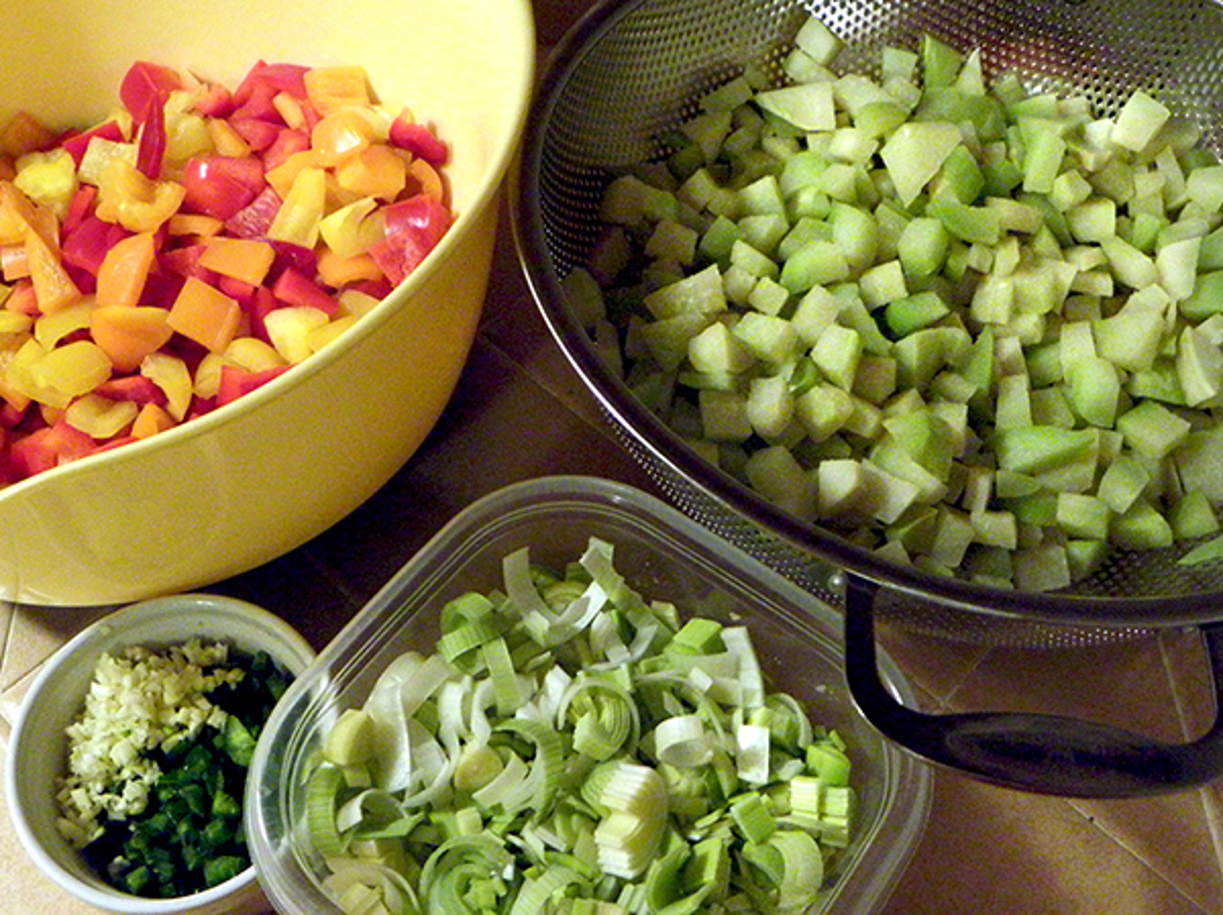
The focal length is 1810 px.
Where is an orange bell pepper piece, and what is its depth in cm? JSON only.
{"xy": [49, 276], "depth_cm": 51.1}
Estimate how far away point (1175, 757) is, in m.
0.438
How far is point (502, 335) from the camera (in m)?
0.604
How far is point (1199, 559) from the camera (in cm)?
50.2
